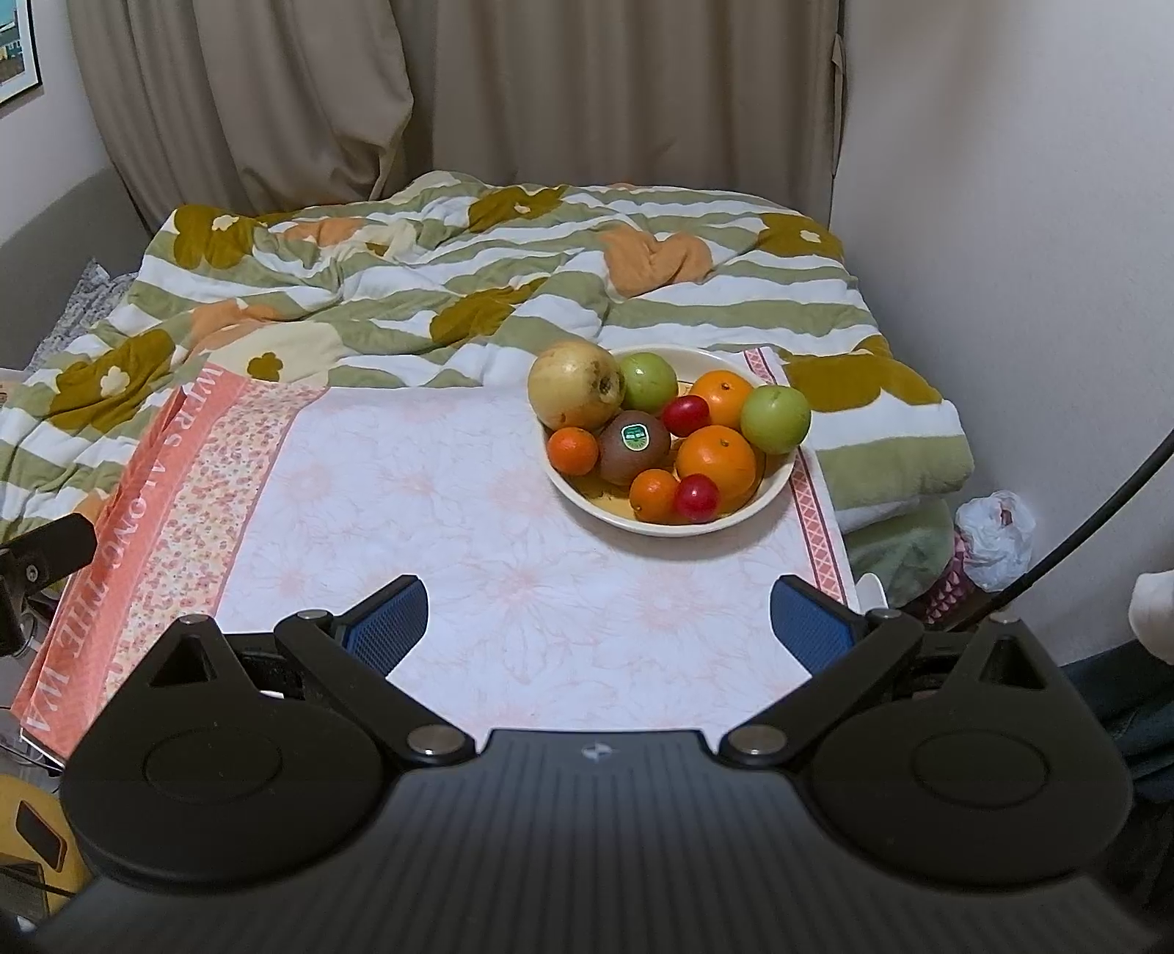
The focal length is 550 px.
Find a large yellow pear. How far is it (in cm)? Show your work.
Pixel: (575, 386)
Edges: (527, 385), (624, 385)
Apparent size = 624 - 527 = 97 px
Actual size ≈ 7.0 cm
Distance = focal length * actual size / apparent size = 550 * 7.0 / 97 = 39.7 cm
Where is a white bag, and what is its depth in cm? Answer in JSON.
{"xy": [994, 533], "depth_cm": 65.8}
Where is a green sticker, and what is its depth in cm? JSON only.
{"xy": [634, 434], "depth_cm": 39.0}
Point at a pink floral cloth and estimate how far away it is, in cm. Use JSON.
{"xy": [454, 529], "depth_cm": 39.5}
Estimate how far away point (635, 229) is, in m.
1.02
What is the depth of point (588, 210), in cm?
113.2
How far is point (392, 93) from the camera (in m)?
1.07
